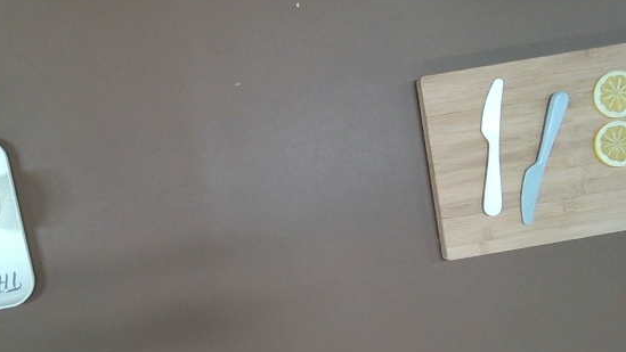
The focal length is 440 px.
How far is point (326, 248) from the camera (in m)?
0.578
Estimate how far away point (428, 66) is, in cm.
56.8
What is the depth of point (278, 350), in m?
0.583
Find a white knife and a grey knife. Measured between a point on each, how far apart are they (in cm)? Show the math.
White knife: at (493, 106), depth ≈ 56.1 cm
Grey knife: at (559, 100), depth ≈ 55.9 cm
Difference across the image ≈ 8.5 cm
Depth difference = 56.1 - 55.9 = 0.2 cm
Total distance = sqrt(difference across the image^2 + depth difference^2) = sqrt(8.5^2 + 0.2^2) = 8.5 cm
